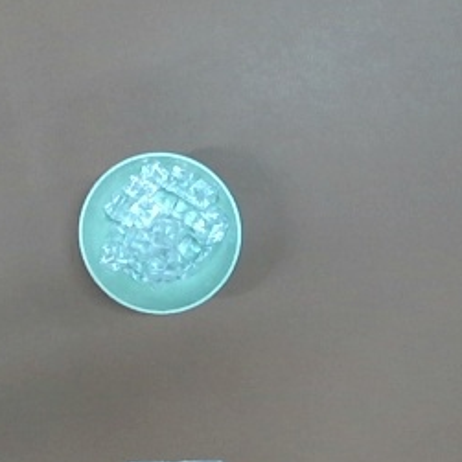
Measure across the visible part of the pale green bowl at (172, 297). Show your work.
Real span ≈ 13.4 cm
Edge pixels: (80, 233), (240, 233)
Span in pixels = 240 - 80 = 160 px
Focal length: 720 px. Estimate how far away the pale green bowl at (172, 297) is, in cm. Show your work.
Distance from the camera = focal length × real span / span in pixels = 720 × 13.4 / 160 = 60.3 cm
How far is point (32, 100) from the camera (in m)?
0.623
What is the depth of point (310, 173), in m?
0.629
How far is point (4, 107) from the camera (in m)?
0.624
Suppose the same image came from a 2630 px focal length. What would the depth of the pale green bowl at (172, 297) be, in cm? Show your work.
Distance from the camera = focal length × real span / span in pixels = 2630 × 13.4 / 160 = 220.3 cm
